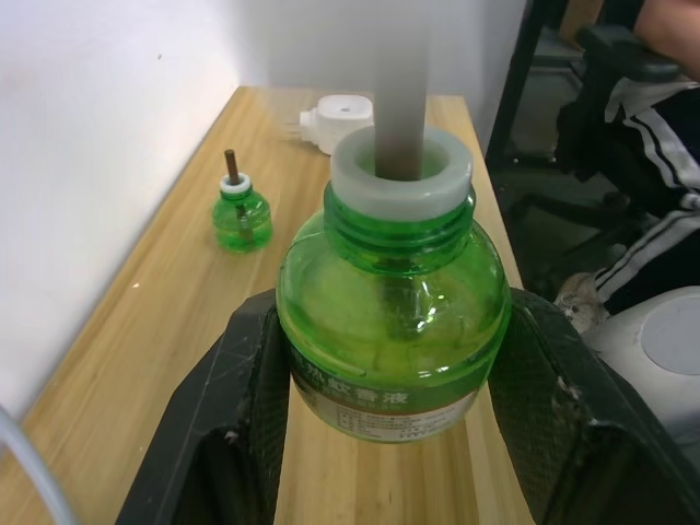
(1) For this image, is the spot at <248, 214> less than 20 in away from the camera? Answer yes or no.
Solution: yes
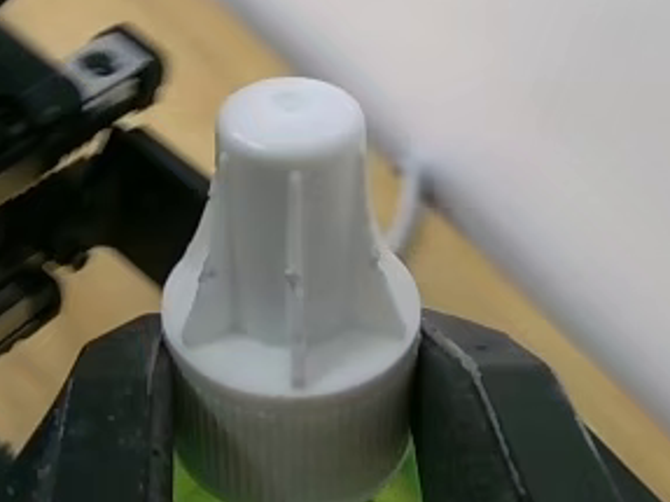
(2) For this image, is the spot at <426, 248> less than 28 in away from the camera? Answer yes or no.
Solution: yes
